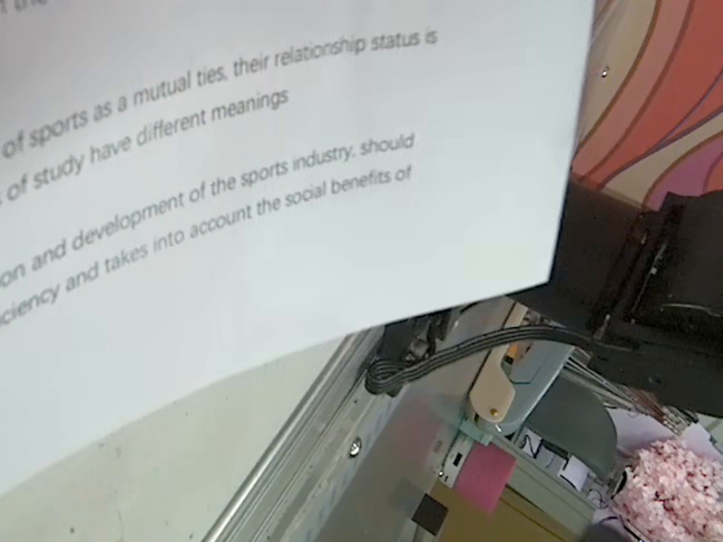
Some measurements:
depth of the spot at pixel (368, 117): 16.3 cm
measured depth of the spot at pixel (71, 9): 8.7 cm
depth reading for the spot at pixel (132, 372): 14.1 cm
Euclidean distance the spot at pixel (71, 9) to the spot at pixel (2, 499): 8.4 cm
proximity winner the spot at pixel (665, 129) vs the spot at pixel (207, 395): the spot at pixel (207, 395)
